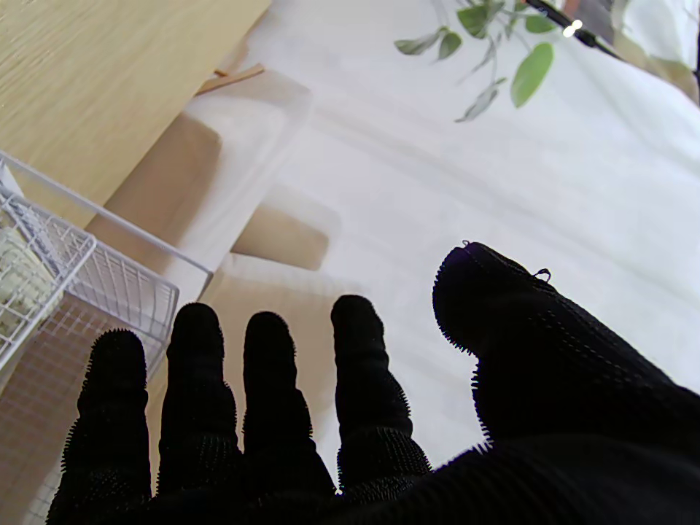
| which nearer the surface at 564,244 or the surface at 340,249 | the surface at 340,249 |
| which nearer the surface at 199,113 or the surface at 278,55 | the surface at 199,113 |
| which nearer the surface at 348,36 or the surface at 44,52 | the surface at 44,52 |
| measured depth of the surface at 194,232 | 0.513 m |
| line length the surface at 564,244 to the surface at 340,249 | 0.405 m |
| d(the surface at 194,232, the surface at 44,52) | 0.284 m |
